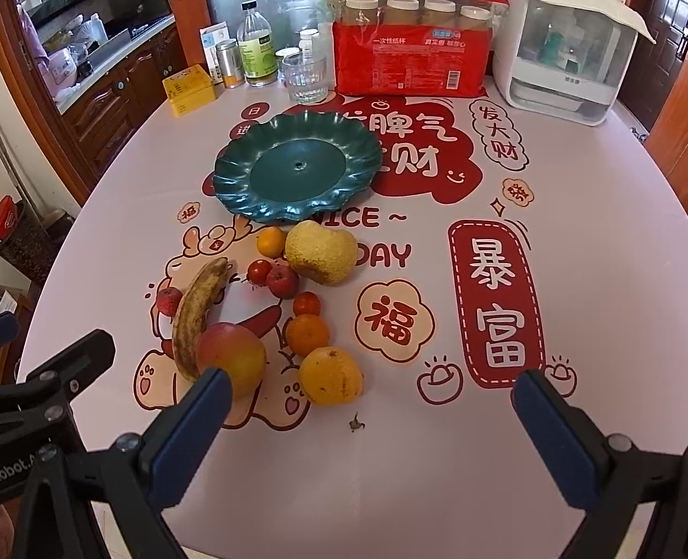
Along the camera's viewing axis, the point at column 379, row 385 is 12 in out.
Measured from the camera, the closer of the point at column 154, row 269 and the point at column 176, row 39 is the point at column 154, row 269.
In camera coordinates, the point at column 297, row 511 has a depth of 10 in.
Relative to the camera, the point at column 460, row 549 sits at a depth of 8 in.
